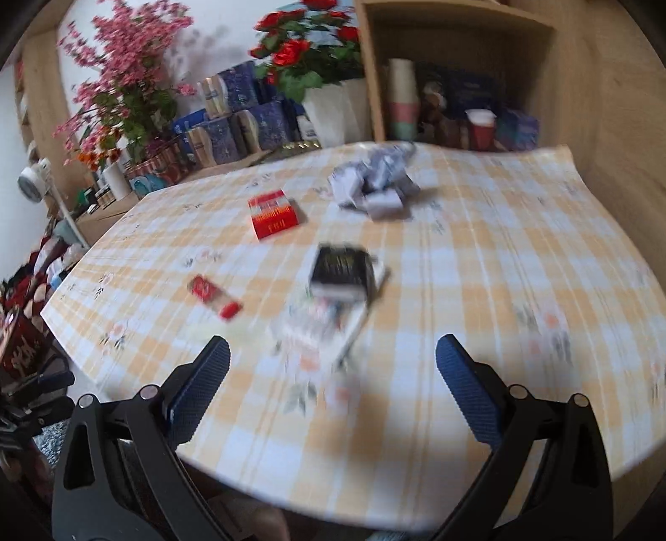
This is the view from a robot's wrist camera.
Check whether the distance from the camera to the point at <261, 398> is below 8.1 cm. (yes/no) no
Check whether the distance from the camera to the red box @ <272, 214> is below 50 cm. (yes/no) yes
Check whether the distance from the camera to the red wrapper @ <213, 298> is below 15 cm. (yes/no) no
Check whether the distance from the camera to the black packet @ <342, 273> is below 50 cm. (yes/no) yes
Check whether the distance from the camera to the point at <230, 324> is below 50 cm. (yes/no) yes
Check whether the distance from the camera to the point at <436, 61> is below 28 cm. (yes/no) no
